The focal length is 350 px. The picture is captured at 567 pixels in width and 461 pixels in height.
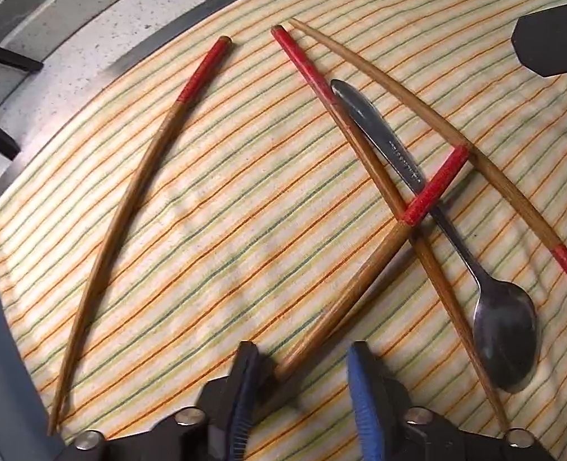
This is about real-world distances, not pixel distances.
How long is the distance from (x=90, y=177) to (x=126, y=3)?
0.211 metres

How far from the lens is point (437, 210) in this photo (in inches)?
5.13

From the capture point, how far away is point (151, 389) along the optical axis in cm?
12.7

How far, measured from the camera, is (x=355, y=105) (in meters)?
0.147

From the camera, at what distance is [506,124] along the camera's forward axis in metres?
0.139

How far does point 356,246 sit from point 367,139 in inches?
1.92

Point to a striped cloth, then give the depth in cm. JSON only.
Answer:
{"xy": [226, 225], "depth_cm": 14.0}

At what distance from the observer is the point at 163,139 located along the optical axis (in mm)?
151

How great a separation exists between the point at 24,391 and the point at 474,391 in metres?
0.216

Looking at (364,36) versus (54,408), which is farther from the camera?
(364,36)

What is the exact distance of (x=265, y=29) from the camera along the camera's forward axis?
16.7cm

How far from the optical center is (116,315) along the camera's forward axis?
136 mm

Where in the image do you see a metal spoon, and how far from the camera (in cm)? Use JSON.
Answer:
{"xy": [504, 331], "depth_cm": 11.3}

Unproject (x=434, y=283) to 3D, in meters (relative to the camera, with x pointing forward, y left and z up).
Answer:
(0.124, -0.059, -0.020)

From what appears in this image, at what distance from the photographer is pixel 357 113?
14.6 centimetres

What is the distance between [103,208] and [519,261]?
0.192m

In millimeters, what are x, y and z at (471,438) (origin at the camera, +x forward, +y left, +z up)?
(64, -47, -51)

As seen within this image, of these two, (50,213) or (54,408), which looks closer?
(54,408)
